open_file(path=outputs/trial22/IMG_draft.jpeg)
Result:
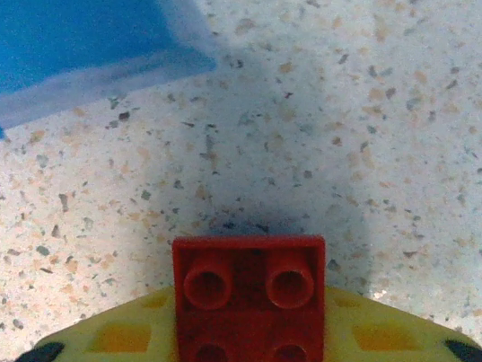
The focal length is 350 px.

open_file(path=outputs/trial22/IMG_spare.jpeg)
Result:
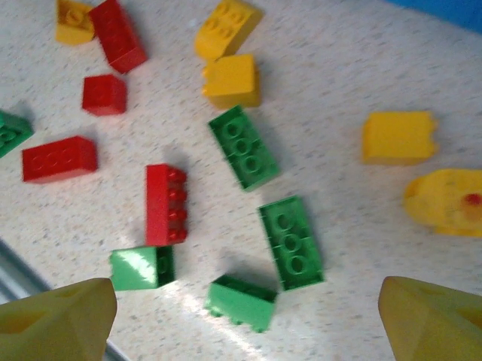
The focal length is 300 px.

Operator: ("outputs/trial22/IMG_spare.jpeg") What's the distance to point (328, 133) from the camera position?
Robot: It's roughly 238 millimetres from the lens.
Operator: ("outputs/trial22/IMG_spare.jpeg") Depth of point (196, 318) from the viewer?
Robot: Estimated at 241 millimetres.
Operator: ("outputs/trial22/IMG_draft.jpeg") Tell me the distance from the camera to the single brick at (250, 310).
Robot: Its depth is about 75 millimetres.
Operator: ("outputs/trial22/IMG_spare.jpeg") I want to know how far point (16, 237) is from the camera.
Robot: I'd say 290 millimetres.
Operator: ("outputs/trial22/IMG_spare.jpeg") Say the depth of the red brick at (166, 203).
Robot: It's about 226 millimetres away.
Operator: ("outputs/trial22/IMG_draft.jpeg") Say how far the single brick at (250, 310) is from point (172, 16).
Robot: Roughly 68 millimetres in a straight line.
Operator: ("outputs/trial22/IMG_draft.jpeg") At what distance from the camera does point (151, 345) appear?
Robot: The camera is 64 millimetres from point (151, 345).
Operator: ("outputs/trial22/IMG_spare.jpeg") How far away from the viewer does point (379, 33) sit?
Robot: Somewhere near 239 millimetres.
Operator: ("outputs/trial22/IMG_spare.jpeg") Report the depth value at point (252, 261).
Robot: I'd estimate 237 millimetres.
